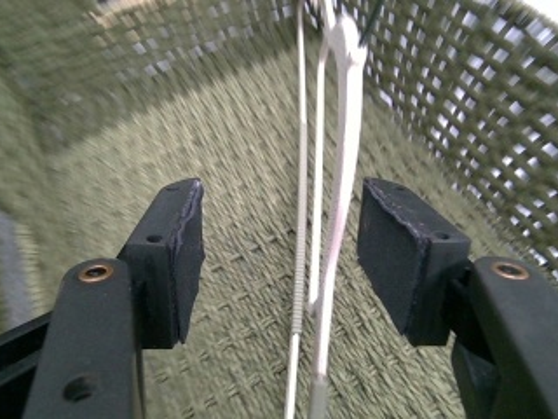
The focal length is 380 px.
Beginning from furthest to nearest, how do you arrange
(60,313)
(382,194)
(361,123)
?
(361,123), (382,194), (60,313)

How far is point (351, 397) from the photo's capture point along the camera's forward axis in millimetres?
209

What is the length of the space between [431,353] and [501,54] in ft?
0.538

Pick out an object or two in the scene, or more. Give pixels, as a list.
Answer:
- pale white wire-and-plastic clothes hanger (330, 217)

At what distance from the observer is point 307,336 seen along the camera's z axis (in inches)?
8.93

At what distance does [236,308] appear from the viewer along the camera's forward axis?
230mm

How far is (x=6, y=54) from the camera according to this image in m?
0.248

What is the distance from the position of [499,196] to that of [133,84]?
286 mm

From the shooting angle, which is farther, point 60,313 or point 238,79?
point 238,79

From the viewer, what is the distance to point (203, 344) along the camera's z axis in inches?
8.70

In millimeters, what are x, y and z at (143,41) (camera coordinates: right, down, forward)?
(-107, -133, 293)

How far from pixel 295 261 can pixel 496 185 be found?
0.132 metres

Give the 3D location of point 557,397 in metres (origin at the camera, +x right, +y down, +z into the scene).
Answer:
(0.034, 0.023, 0.048)

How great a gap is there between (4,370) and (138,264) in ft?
0.094

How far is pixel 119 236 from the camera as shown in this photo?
0.825 ft

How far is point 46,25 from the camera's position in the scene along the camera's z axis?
9.70 inches

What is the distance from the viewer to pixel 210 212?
26.0cm

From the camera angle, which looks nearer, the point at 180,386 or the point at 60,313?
the point at 60,313
